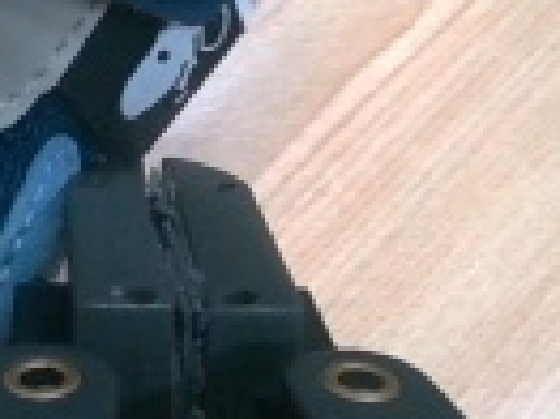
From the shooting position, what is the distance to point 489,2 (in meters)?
0.202

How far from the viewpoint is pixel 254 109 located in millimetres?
167

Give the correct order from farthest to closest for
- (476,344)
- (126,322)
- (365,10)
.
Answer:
(365,10)
(476,344)
(126,322)

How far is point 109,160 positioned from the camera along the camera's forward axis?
0.113m

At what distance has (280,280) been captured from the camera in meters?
0.091

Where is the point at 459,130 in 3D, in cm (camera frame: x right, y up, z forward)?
(3.2, 1.5, 18.4)

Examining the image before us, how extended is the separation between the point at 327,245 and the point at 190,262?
0.233 ft

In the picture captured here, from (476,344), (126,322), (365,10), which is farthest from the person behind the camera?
(365,10)

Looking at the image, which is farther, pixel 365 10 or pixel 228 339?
pixel 365 10

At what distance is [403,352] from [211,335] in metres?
0.080

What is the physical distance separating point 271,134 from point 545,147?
0.186ft

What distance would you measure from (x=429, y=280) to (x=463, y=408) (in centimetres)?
2.2

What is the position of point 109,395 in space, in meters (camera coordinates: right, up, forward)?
(-0.014, -0.015, 0.072)

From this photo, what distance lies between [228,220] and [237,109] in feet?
0.216

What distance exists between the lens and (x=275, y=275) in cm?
9.1

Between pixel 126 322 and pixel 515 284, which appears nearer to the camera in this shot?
pixel 126 322

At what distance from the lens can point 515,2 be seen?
20.5 centimetres

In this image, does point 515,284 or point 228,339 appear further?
point 515,284

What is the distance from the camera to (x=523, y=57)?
0.655 feet

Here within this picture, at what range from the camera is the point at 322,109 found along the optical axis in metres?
0.173

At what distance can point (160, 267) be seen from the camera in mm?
89

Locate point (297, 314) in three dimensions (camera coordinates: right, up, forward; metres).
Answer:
(0.001, -0.010, 0.087)

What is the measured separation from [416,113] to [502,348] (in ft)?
0.150
